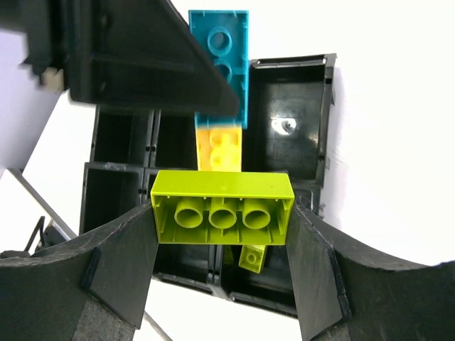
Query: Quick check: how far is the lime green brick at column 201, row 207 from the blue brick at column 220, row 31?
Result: 93 mm
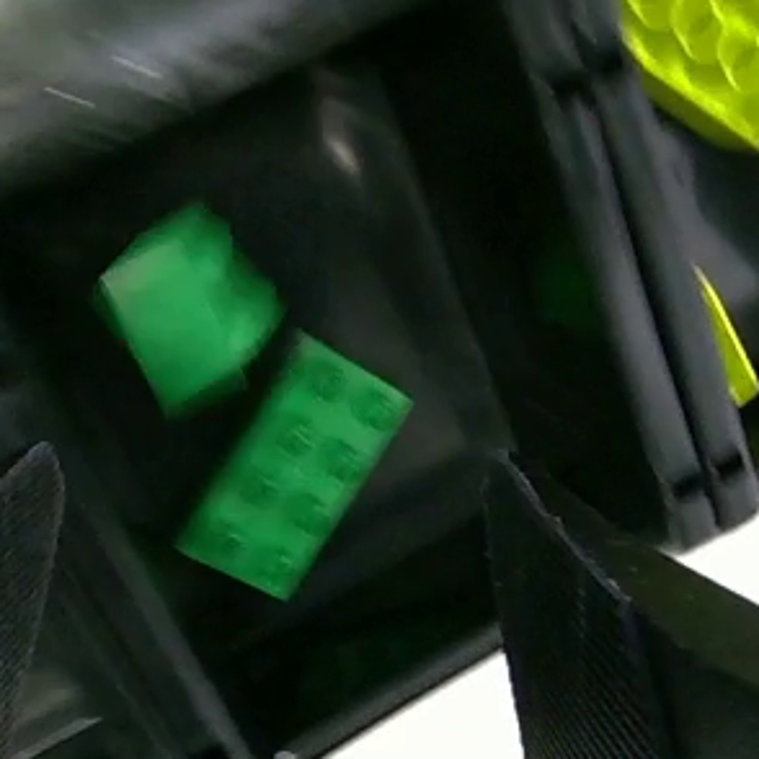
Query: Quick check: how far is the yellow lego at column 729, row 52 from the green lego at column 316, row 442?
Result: 141 mm
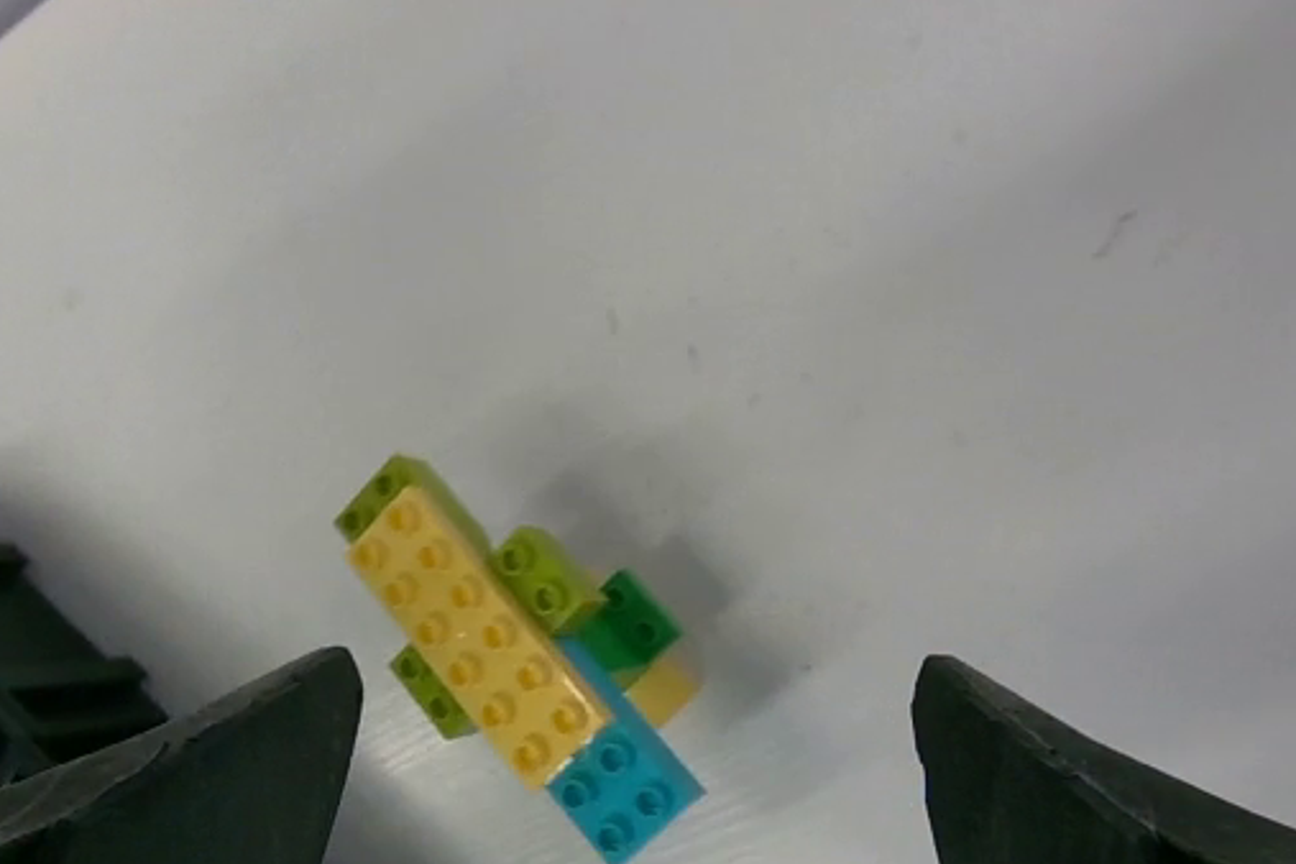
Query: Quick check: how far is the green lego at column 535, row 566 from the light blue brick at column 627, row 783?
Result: 71 mm
